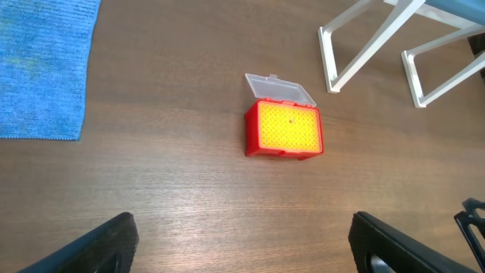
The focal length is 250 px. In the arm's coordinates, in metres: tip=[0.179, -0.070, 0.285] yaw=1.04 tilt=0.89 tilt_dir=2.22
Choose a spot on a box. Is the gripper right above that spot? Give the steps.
Box: pixel (284, 131)
Where the gripper would land: (162, 221)
Error right in the picture ≈ 0.170 m
Error up in the picture ≈ 0.149 m
Picture right, in the arm's axes = (cos(yaw), sin(yaw)) = (cos(1.04), sin(1.04)) = (0.506, 0.862)
Picture up, in the arm's axes = (-sin(yaw), cos(yaw)) = (-0.862, 0.506)
Move = error right * picture right + error up * picture up = 0.170 * (0.506, 0.862) + 0.149 * (-0.862, 0.506) = (-0.042, 0.222) m
Target = tip + move = (0.179, -0.070) + (-0.042, 0.222) = (0.137, 0.152) m
Length of the move = sqrt((-0.042)^2 + 0.222^2) = 0.226 m
Lined up (within 0.02 m)? 0.226 >= 0.02, so no
